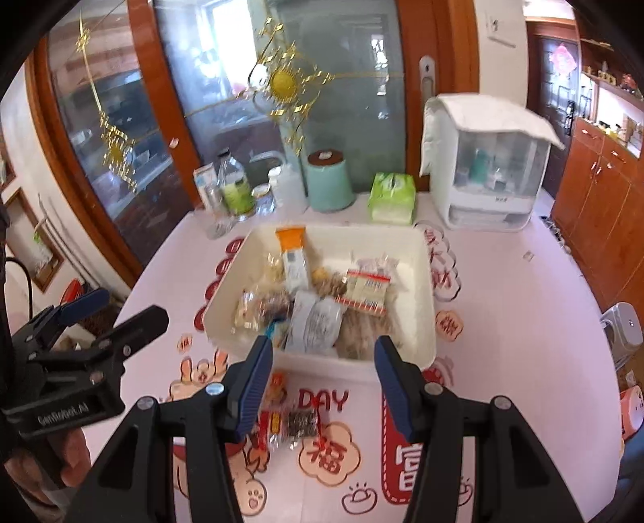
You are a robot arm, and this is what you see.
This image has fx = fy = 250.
Along the camera's viewing axis, pixel (x=383, y=458) is 25 cm out.
From where the picture was taken, pixel (x=332, y=118) is about 53 cm away.
The distance between the camera and pixel (x=434, y=89) comes out to 42 cm.
Pixel (x=351, y=416) appears at a camera distance of 29 cm.
The estimated distance from pixel (x=351, y=416) to pixel (x=120, y=223) is 128 cm.
The direct distance between pixel (x=332, y=118) and pixel (x=383, y=458) works out to 70 cm.
The estimated depth of pixel (x=120, y=223) from the camera is 89 cm.
